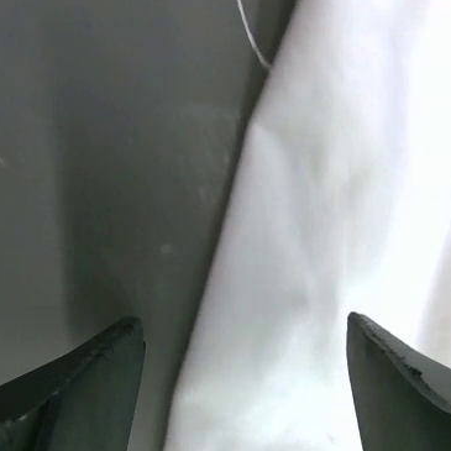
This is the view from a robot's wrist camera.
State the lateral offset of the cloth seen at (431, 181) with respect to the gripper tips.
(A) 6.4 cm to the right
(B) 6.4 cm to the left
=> (A)
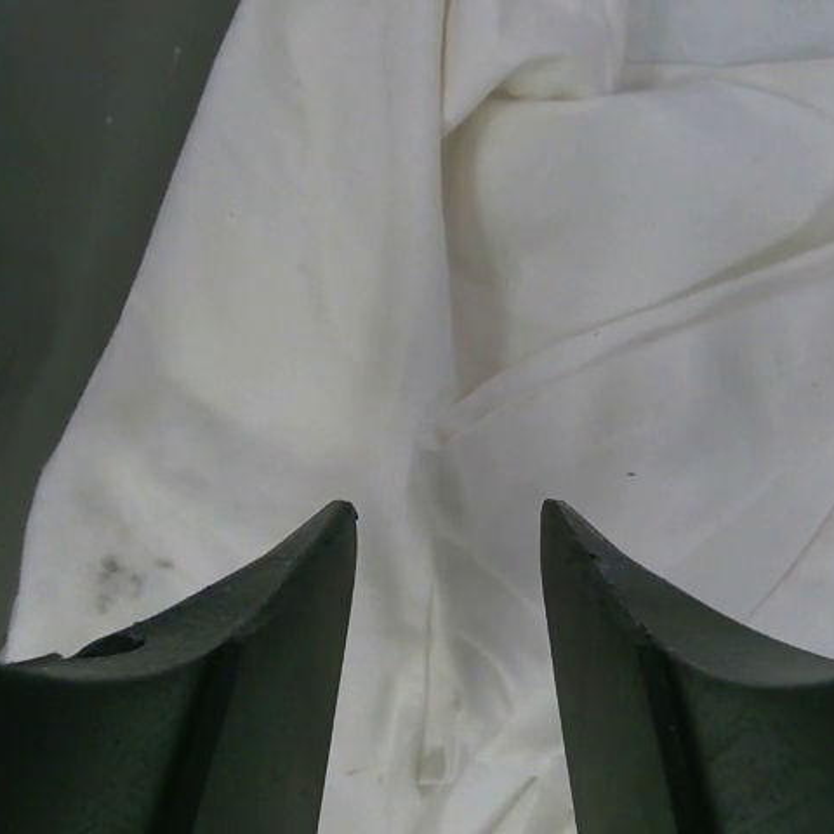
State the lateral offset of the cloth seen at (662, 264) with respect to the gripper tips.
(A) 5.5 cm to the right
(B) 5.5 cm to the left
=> (A)
